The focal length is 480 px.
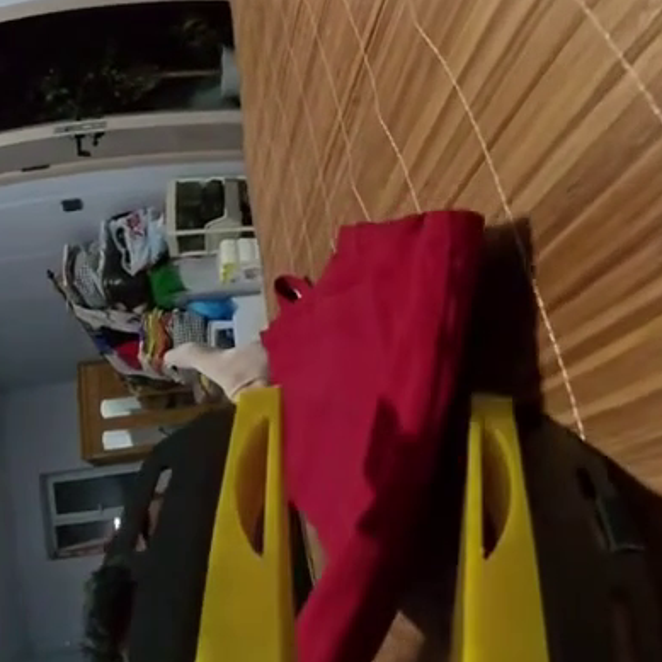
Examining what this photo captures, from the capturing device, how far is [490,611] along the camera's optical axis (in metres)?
0.062

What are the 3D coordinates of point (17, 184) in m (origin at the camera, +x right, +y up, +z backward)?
(-1.790, 0.890, -2.399)

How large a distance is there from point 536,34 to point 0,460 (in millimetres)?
6232

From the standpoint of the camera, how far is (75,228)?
290.0 centimetres

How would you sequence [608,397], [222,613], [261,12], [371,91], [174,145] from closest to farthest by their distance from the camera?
[222,613] → [608,397] → [371,91] → [261,12] → [174,145]

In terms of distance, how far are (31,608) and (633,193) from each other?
622.8 centimetres

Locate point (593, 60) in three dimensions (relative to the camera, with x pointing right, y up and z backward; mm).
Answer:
(69, 78, -109)

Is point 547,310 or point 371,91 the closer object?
point 547,310

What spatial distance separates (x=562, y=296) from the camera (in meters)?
0.133

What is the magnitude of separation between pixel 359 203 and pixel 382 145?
1.88 inches

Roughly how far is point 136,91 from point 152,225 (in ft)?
3.441

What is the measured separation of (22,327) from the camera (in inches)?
153.93

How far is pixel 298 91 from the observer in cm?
44.1

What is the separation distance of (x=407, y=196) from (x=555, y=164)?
0.352ft

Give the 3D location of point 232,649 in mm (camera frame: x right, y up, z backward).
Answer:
(-16, -46, -60)

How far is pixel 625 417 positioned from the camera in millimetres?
110

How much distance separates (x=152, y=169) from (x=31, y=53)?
125.7 centimetres

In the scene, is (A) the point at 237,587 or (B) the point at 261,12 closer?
(A) the point at 237,587

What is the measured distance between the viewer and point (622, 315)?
11.0 centimetres

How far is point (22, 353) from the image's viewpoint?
4.390m

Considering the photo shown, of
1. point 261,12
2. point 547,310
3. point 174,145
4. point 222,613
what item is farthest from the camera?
point 174,145

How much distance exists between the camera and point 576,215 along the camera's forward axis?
12.5 cm

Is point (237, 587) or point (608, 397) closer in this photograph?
point (237, 587)
